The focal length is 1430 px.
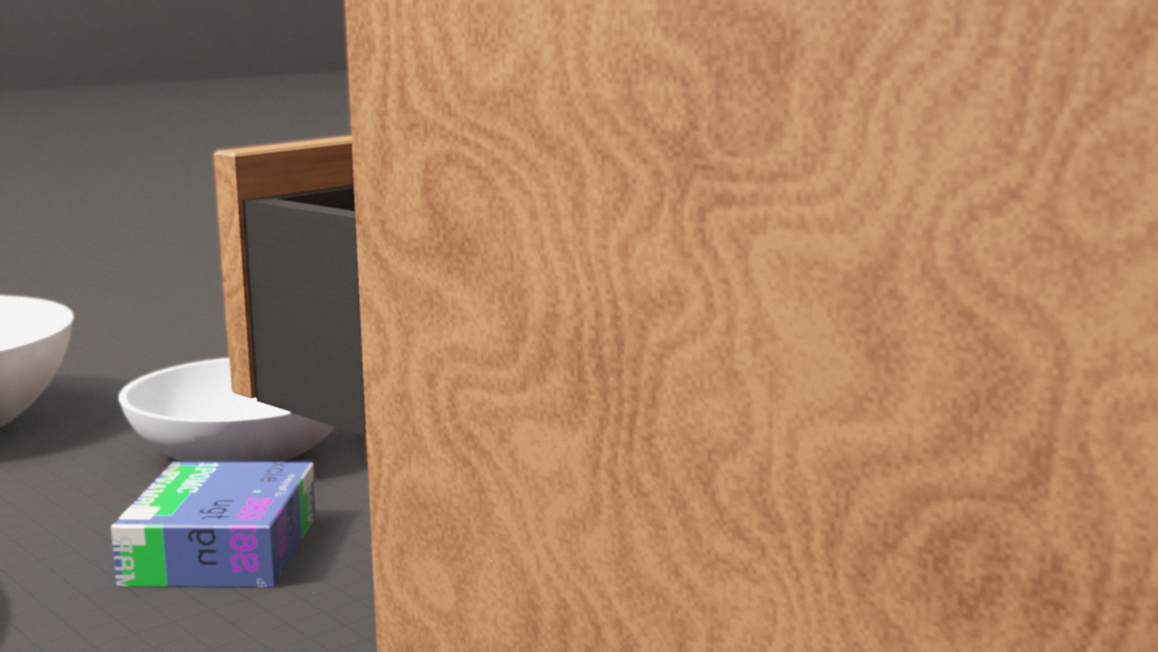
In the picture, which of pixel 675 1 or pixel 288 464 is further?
pixel 288 464

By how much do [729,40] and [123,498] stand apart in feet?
1.74

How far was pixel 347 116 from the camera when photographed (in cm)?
280.2

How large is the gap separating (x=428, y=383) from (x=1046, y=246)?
19.0cm

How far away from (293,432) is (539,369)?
16.22 inches

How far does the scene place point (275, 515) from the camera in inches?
25.14

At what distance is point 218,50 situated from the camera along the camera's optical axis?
3.89 metres

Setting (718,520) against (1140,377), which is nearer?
(1140,377)

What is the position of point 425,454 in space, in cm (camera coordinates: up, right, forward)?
(-3.7, -4.4, 41.5)

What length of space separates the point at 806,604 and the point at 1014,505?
61 mm

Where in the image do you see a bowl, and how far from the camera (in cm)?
(213,401), 85.1 cm

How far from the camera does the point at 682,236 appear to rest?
336mm

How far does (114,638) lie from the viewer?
23.09 inches

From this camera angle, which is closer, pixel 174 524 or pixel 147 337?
pixel 174 524

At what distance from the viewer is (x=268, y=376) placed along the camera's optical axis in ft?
1.64

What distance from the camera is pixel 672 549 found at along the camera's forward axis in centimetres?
35.6

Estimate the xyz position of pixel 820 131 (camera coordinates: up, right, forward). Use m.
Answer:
(0.041, 0.052, 0.305)

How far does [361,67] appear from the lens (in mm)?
402
